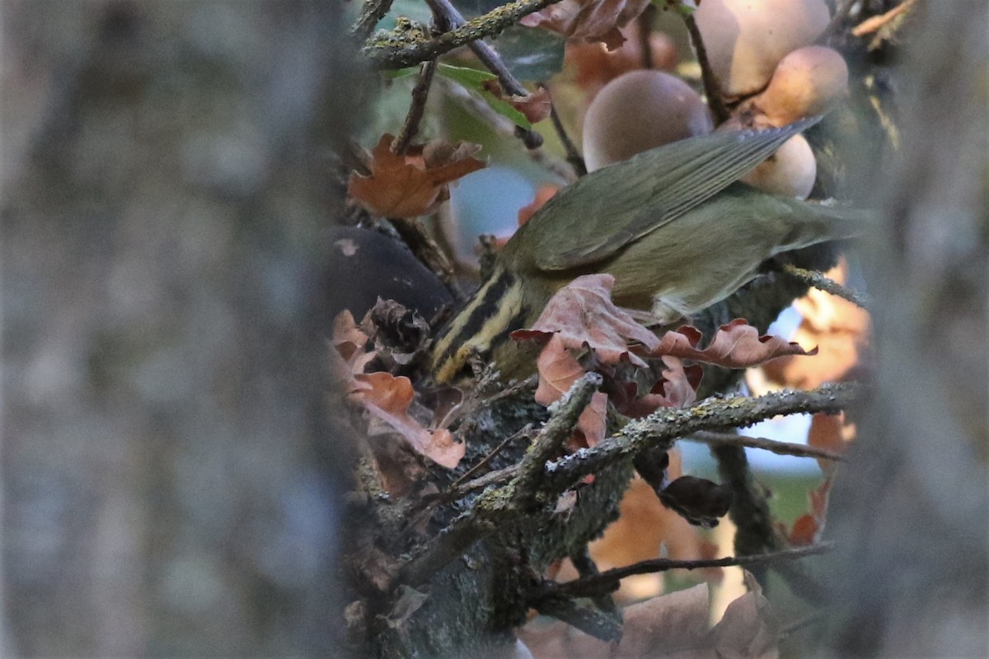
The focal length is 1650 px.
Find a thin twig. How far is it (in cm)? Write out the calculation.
Location: (667, 563)
Endpoints: (531, 595), (834, 545)
Size in the image = √((834 - 531)² + (595 - 545)²) = 307 px
Actual size ≈ 6.8 cm
Distance from the camera = focal length · actual size / size in the image = 1650 · 6.8 / 307 = 36.5 cm
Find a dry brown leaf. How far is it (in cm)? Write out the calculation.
Location: (728, 346)
Endpoints: (653, 350), (815, 348)
Size in the image = √((815 - 653)² + (350 - 348)²) = 162 px
Actual size ≈ 3.4 cm
Distance from the camera = focal length · actual size / size in the image = 1650 · 3.4 / 162 = 34.6 cm
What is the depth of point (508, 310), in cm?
45.9
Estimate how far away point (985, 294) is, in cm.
22.4
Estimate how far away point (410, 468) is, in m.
0.339
